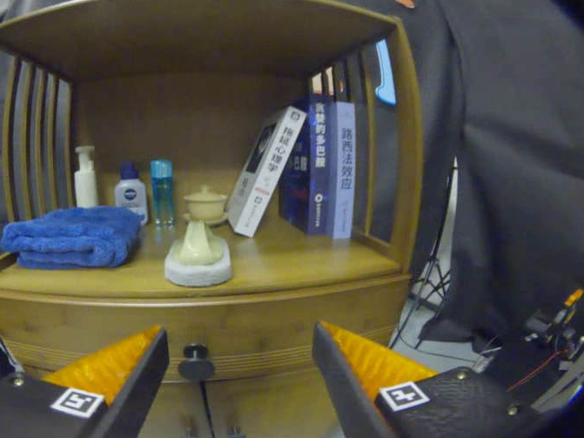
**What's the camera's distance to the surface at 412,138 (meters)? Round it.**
0.32

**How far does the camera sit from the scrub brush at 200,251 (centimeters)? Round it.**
28

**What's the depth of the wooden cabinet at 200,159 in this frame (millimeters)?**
573

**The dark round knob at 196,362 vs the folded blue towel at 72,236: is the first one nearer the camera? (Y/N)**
Y

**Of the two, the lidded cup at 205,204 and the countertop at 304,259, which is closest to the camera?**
countertop

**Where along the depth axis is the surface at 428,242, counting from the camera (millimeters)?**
1060

